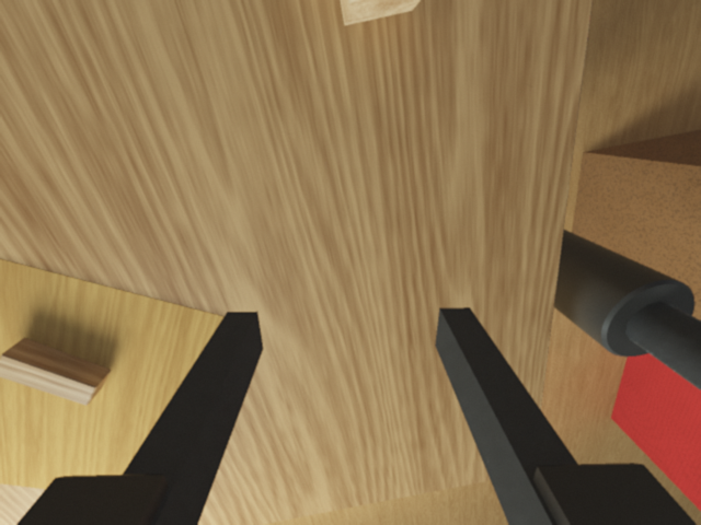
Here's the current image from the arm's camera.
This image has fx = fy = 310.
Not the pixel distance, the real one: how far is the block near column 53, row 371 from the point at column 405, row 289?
Approximately 313 mm.
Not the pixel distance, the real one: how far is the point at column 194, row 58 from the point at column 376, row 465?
Approximately 450 mm.
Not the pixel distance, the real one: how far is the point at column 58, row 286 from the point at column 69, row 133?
Approximately 126 mm.
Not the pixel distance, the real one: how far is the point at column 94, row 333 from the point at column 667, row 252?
Approximately 1093 mm.
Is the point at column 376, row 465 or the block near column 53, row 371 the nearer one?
The block near column 53, row 371.
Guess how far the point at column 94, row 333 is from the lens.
I'd say 278 mm.
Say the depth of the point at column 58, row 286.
256 mm.
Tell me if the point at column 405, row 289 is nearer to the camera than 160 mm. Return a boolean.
false
